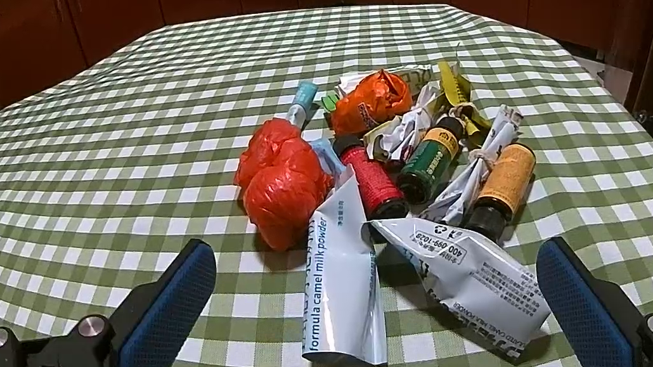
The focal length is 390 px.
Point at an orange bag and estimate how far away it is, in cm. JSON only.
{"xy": [369, 101], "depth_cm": 26.3}
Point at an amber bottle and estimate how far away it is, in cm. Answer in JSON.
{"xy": [502, 183], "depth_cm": 21.0}
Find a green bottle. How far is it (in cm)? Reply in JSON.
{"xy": [426, 160], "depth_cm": 22.8}
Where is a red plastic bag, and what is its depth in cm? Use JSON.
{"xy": [280, 180], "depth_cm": 19.7}
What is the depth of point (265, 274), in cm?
19.7
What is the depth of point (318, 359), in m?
0.146
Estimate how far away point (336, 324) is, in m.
0.150
